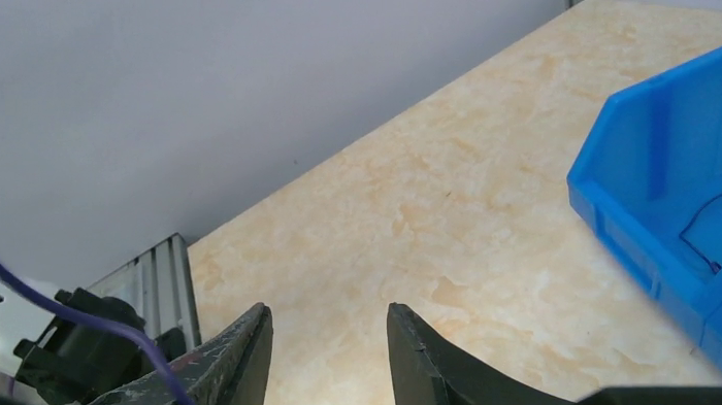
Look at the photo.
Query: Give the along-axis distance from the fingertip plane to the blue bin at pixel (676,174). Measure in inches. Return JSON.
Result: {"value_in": 7.6}
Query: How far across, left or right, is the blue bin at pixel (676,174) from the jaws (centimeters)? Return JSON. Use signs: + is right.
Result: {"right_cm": 27.0}
